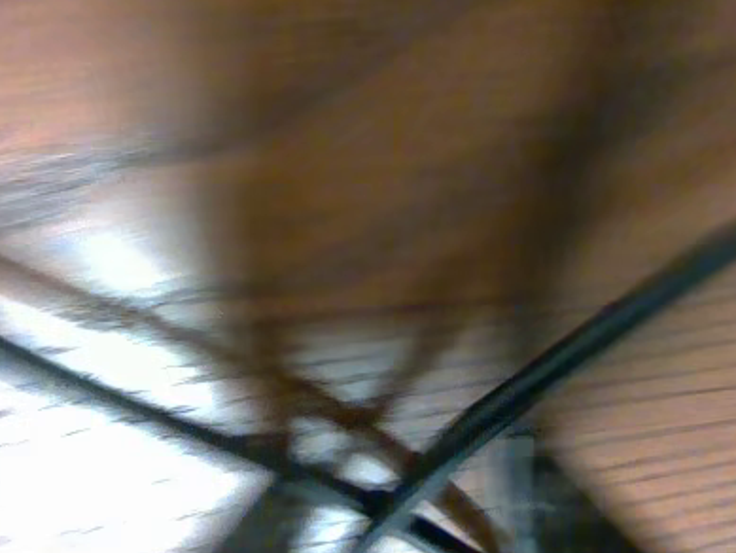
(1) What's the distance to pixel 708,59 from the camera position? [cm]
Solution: 7.6 cm.
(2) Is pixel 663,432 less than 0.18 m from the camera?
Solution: Yes.
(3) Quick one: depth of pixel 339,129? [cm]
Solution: 7.6 cm.
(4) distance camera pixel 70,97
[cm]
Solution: 7.3 cm.
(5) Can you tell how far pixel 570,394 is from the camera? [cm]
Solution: 9.3 cm.
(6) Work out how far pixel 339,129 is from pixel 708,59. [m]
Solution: 0.047 m.
